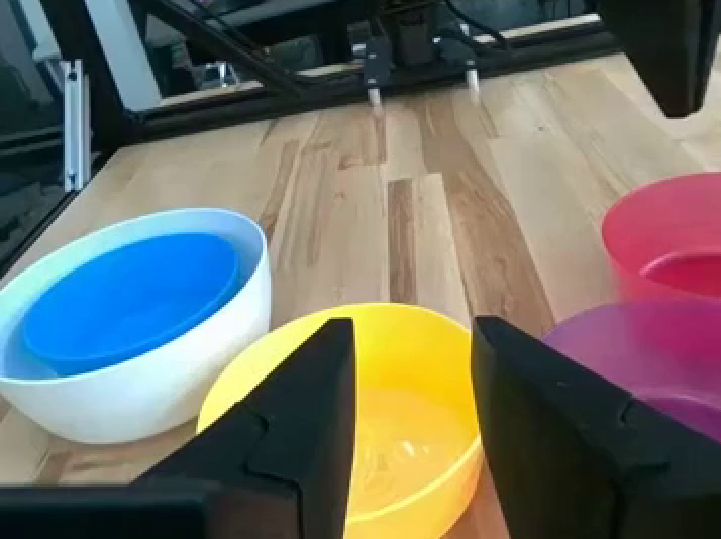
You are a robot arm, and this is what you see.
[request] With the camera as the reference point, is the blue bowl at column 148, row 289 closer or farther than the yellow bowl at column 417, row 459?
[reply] farther
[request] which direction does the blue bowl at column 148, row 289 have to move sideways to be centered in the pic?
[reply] right
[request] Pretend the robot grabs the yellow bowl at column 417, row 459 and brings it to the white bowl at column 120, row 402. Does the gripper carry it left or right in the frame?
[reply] left
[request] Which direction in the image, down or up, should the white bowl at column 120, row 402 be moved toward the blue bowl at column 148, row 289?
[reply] up
